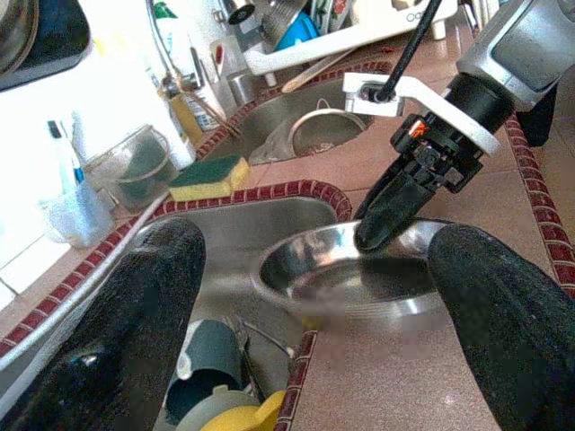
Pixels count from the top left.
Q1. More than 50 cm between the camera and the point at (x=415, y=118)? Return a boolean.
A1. false

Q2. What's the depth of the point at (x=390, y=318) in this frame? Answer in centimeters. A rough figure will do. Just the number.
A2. 19

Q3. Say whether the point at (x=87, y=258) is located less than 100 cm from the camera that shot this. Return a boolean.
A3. true

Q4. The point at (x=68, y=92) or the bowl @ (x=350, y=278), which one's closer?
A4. bowl @ (x=350, y=278)

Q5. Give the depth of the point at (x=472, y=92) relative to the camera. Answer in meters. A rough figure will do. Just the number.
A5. 0.24

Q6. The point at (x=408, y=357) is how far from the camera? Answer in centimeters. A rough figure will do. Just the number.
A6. 21

